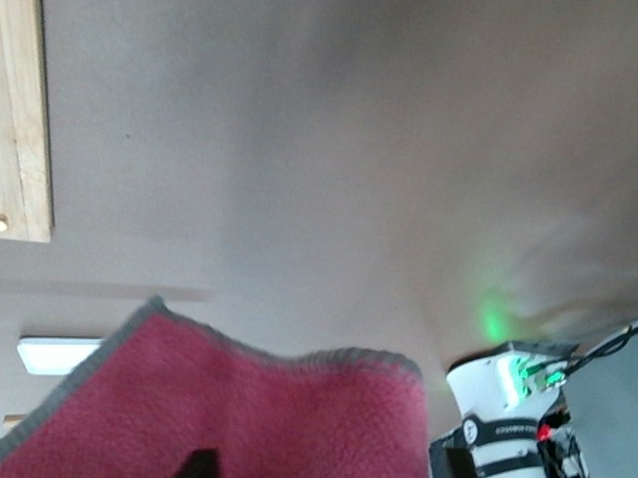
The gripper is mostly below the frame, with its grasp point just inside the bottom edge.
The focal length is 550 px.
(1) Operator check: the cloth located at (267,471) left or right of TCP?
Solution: Left
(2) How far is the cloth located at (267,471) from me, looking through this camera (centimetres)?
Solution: 15.8 centimetres
